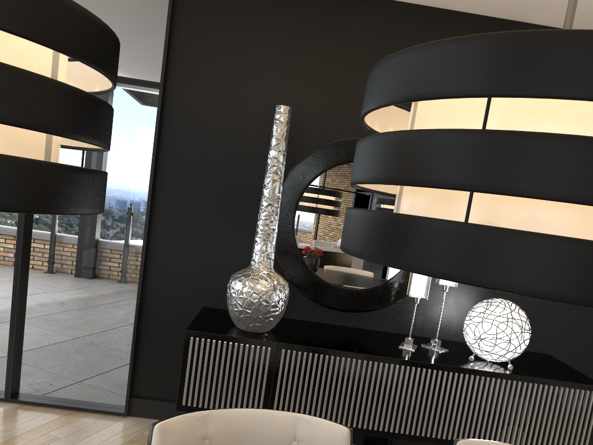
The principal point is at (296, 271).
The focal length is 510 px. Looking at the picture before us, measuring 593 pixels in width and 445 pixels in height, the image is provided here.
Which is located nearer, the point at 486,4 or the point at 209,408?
the point at 209,408

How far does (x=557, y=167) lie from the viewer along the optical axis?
0.50 m

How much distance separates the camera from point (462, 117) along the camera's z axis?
24.5 inches

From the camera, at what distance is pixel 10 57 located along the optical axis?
63cm

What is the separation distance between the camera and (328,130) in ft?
10.1

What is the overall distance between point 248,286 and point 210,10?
1.64 m

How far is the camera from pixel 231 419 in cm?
161

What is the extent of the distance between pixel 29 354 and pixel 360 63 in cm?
270

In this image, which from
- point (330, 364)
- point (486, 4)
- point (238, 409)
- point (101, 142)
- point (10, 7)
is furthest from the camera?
point (486, 4)

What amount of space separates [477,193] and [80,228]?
9.63ft

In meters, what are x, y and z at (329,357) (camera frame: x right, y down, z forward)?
(0.17, 0.45, 2.65)

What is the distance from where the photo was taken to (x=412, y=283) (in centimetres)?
287

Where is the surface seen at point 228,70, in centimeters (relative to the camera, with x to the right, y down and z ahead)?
(-40, -119, 302)

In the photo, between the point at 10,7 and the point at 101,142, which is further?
the point at 101,142

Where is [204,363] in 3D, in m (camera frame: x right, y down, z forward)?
(-0.48, 0.47, 2.64)

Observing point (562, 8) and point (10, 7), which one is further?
point (562, 8)

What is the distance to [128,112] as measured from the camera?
9.93ft

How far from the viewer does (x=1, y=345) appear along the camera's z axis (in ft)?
10.5

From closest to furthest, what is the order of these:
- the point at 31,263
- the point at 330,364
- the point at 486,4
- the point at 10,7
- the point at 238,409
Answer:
the point at 10,7
the point at 238,409
the point at 330,364
the point at 486,4
the point at 31,263

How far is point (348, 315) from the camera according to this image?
324 centimetres

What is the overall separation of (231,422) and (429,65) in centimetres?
130

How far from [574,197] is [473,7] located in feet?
9.64

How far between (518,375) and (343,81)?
193 cm
